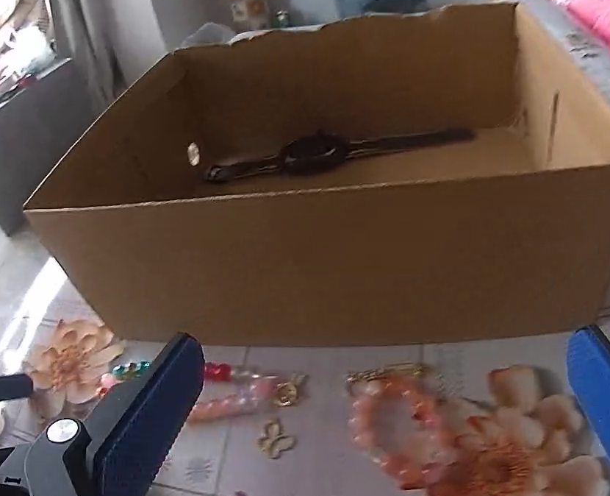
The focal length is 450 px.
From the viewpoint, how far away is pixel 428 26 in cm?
30.9

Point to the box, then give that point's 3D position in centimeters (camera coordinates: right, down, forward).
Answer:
(344,254), at (1.6, 0.3, 18.7)

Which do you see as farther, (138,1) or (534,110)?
(138,1)

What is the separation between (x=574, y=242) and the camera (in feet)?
0.54

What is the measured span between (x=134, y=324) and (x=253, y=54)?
0.23 meters

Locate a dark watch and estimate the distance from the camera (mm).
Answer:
(314, 155), 362 mm

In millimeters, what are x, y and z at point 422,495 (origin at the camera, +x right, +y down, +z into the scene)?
(48, 112, 177)

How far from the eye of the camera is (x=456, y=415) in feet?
0.66

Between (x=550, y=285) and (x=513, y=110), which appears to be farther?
(x=513, y=110)

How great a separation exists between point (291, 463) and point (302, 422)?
2.3 cm

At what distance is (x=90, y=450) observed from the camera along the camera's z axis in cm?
7.0

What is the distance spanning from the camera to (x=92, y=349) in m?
0.29

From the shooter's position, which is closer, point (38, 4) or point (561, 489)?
point (561, 489)

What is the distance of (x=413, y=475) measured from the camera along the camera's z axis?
0.18 metres

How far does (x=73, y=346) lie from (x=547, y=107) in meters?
0.37

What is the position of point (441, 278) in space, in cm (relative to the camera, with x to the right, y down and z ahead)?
(5.9, 1.4, 19.0)

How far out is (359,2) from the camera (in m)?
1.75

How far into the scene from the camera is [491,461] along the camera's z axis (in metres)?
0.18

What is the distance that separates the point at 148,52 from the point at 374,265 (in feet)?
6.25
